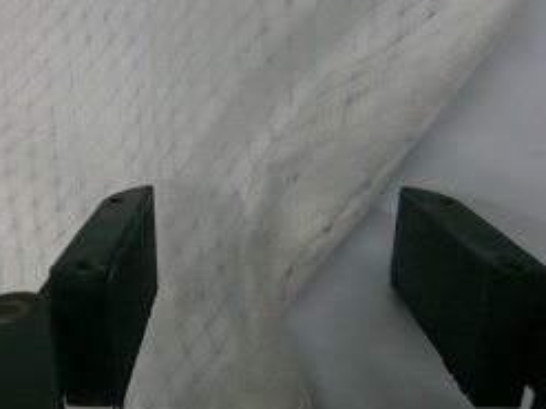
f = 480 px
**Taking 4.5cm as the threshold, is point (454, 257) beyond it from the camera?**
Yes

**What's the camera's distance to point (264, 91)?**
12.5cm

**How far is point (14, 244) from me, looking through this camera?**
13.7cm

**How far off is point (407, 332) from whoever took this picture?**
13.7cm

